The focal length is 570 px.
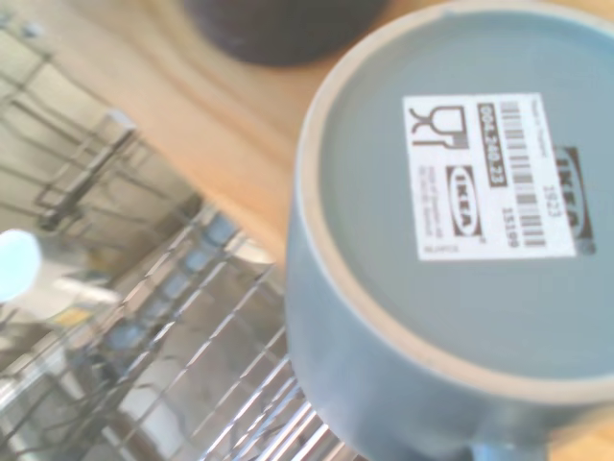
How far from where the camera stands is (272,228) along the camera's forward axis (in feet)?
0.710

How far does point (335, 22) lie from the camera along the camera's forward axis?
210 millimetres

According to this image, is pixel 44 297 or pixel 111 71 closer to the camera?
pixel 111 71

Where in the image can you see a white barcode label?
(492, 174)

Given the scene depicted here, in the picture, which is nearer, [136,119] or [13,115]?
[136,119]

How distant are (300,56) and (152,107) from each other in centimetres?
6.6

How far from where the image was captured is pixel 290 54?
22.1cm

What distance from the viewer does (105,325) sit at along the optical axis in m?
0.550

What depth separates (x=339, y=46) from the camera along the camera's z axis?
0.221 metres

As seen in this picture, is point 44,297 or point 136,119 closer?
point 136,119

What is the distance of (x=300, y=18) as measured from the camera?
20.6 centimetres

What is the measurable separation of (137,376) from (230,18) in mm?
412

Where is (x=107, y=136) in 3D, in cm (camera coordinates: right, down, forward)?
(-21.7, -10.1, 60.6)

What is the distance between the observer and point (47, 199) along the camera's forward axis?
24.32 inches

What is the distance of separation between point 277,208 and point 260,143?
0.028 metres

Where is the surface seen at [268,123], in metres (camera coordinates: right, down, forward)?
(-0.019, -0.043, 0.226)

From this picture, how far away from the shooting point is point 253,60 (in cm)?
22.9

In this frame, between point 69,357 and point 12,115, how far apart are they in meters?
0.233
